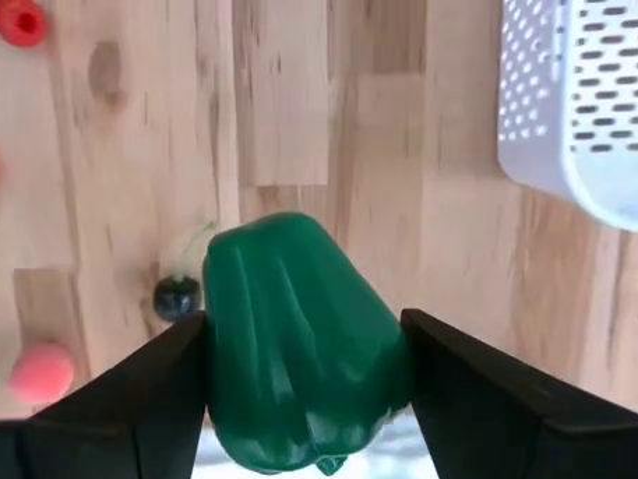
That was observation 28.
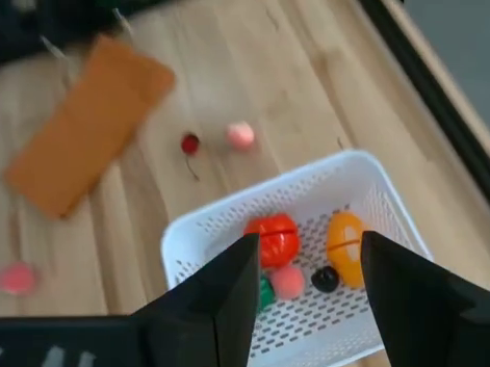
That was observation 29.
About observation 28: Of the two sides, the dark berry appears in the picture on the left.
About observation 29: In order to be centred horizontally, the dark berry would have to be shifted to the left.
